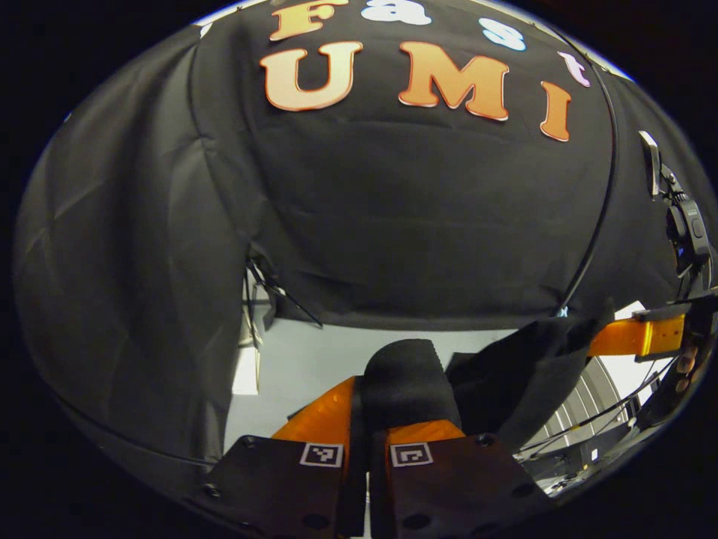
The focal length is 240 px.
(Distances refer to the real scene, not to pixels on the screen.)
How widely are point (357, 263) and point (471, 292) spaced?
526 millimetres

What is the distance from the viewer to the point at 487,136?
553mm

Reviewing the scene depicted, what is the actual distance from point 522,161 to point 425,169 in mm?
338

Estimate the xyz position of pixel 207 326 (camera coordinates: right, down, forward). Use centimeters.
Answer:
(-55.0, 23.1, 71.8)

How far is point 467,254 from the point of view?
2.802 feet

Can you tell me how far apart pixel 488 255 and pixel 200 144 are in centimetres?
112.6

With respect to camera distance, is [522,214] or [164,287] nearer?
[164,287]

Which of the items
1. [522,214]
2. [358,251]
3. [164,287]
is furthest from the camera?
[358,251]

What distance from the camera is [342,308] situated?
3.740 feet

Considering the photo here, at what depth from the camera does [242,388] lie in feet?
2.62

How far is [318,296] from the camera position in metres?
1.10

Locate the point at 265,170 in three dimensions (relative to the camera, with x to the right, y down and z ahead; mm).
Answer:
(-319, -381, 702)

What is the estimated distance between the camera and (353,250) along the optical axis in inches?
36.79

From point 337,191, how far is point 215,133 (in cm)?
48.9

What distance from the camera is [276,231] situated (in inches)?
34.80

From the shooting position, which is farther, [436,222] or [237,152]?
[436,222]

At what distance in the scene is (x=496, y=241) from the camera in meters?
0.78
